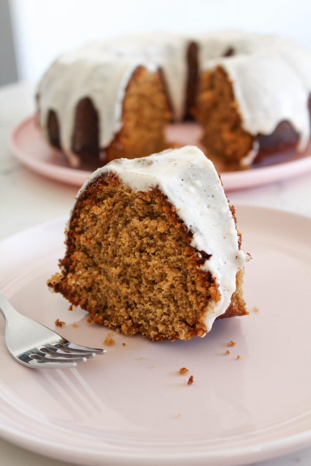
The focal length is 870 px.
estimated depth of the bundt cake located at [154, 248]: 374 mm.
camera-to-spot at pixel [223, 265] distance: 363 mm.
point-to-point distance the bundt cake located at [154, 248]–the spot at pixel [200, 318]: 36 mm.
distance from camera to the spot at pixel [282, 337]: 372 mm.
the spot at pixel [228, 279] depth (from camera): 363 mm.
